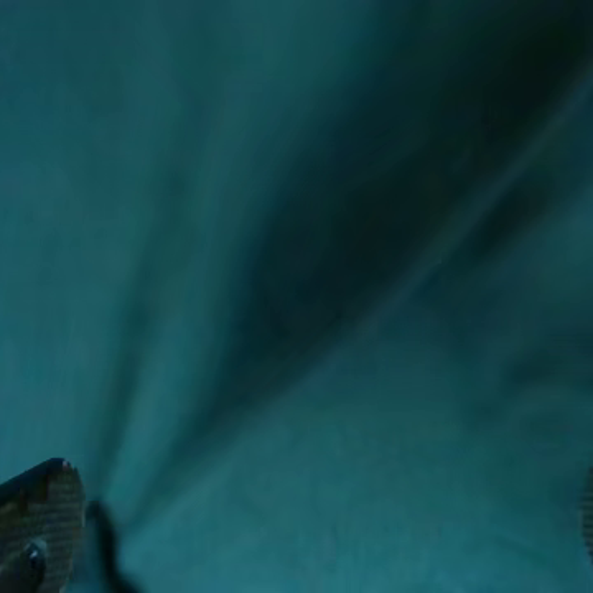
The fabric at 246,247 sideways from the fingers: how far?
A: left by 2.7 cm B: right by 2.7 cm
-> A
Give the up/down error between the gripper's forward axis and the fabric, measured in the wrist camera view.
-> Up by 1.4 cm
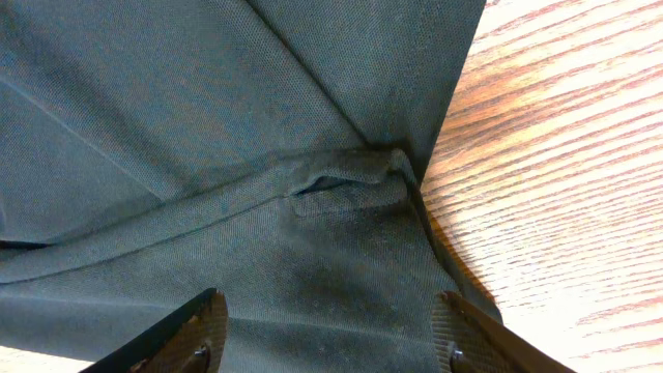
The fabric at 220,124 sideways from the fingers: how far?
A: left by 4.9 cm B: right by 4.9 cm
-> A
Give the up/down error between the gripper's forward axis and the fabric at 220,124, measured in the wrist camera view.
A: down by 3.3 cm B: up by 3.3 cm
-> B
